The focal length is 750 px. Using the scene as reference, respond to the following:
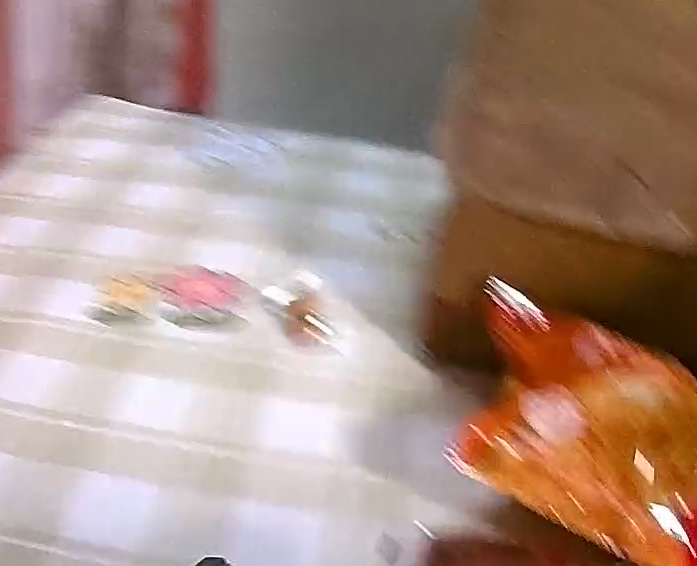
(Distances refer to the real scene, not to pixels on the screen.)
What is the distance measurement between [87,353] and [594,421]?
0.226 m

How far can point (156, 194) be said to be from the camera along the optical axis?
0.476 metres

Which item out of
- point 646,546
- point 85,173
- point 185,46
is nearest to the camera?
point 646,546

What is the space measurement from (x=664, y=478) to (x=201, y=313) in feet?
0.758

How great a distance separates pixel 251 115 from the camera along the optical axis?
1310mm

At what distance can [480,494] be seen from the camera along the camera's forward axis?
28.4 cm

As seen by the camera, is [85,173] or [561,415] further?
[85,173]

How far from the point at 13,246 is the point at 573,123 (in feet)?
1.029

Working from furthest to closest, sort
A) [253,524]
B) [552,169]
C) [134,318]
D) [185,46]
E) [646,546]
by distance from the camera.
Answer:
[185,46] → [134,318] → [552,169] → [253,524] → [646,546]

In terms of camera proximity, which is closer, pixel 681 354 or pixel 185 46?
pixel 681 354

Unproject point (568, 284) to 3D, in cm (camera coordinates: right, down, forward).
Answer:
(9.5, -0.1, 31.5)

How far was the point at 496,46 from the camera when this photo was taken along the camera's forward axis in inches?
10.73

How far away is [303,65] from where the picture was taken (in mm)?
1323

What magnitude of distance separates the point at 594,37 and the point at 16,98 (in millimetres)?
449

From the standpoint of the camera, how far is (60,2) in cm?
55.8

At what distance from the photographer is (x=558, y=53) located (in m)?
0.267

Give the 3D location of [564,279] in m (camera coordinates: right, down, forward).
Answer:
(0.093, -0.003, 0.314)

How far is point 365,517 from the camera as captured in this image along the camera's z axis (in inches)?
10.58

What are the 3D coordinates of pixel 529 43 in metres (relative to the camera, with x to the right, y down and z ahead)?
(0.066, -0.092, 0.268)

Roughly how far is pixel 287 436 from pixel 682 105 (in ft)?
0.676

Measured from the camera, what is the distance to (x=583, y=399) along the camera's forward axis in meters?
0.245

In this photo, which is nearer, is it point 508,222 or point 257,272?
point 508,222

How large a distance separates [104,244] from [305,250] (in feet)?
0.384
